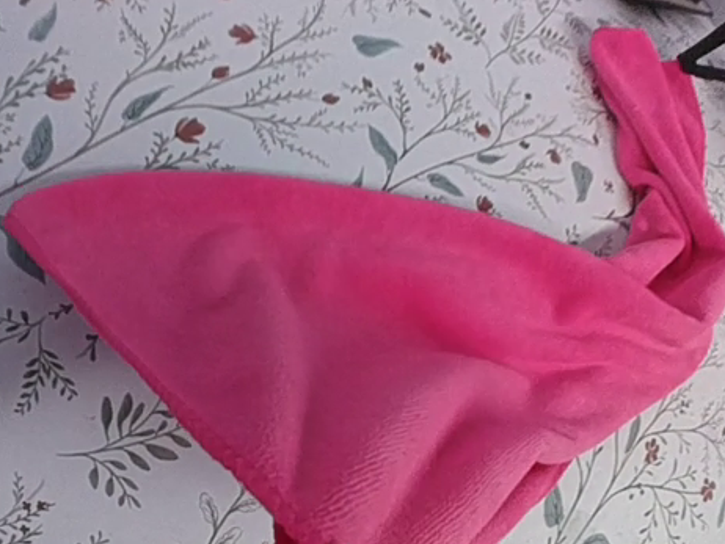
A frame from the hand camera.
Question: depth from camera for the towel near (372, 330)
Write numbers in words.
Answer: Two hundred thirty-one millimetres.

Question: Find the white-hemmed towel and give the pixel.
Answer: No white-hemmed towel in this image.

